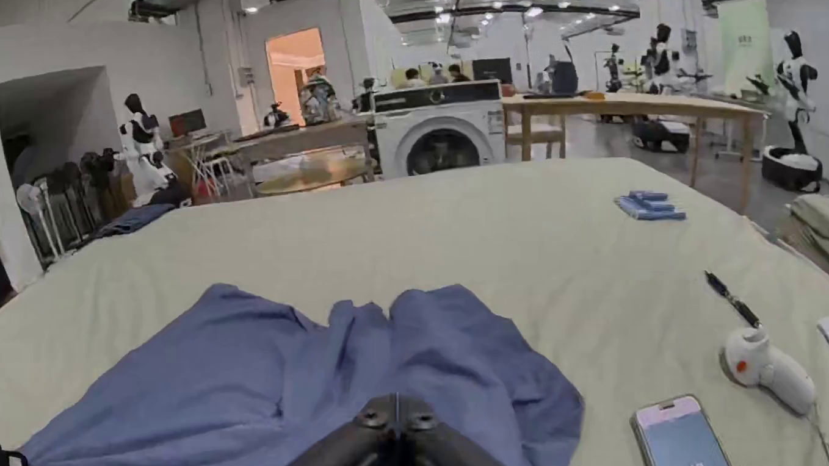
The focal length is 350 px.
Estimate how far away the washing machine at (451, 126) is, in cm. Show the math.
Physical span ≈ 59.6 cm
Edge pixels: (375, 135), (503, 121)
Span in pixels = √((503 - 375)² + (135 - 121)²) = 129 px
Depth = focal length × physical span / span in pixels = 350 × 59.6 / 129 = 161.7 cm
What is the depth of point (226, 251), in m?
0.755
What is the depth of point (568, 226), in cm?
60.8
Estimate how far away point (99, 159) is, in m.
3.483
